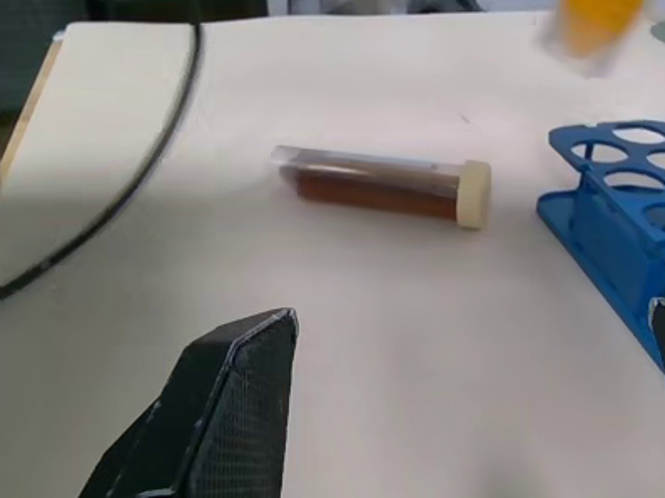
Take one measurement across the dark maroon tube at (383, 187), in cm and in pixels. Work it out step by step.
Actual span ≈ 10.6 cm
Endpoints: (286, 180), (489, 196)
Span in pixels = √((489 − 286)² + (196 − 180)²) = 204 px
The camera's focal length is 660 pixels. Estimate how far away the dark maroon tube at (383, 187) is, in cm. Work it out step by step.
Distance from the camera = focal length × actual span ÷ span in pixels = 660 × 10.6 ÷ 204 = 34.3 cm
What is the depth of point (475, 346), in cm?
26.3
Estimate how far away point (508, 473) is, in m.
0.211
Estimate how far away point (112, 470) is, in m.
0.063
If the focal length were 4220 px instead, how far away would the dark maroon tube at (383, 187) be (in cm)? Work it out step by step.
Distance from the camera = focal length × actual span ÷ span in pixels = 4220 × 10.6 ÷ 204 = 219.3 cm
